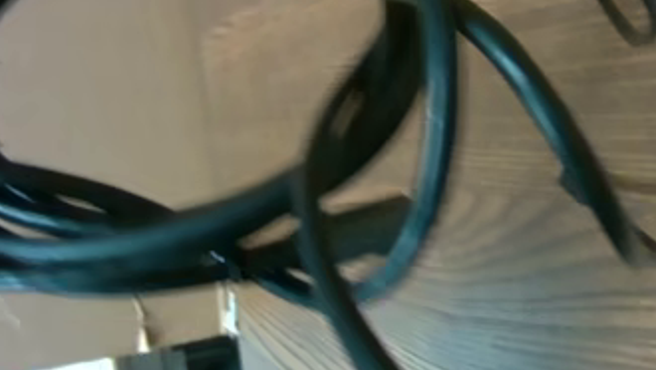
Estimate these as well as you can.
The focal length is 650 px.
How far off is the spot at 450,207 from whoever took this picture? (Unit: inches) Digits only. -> 15
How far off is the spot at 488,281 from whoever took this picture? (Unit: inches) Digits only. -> 14
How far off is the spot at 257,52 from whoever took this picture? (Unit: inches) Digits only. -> 26
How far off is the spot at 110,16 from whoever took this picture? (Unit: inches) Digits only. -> 32
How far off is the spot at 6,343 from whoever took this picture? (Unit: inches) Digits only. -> 30
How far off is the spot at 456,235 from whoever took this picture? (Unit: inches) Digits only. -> 15
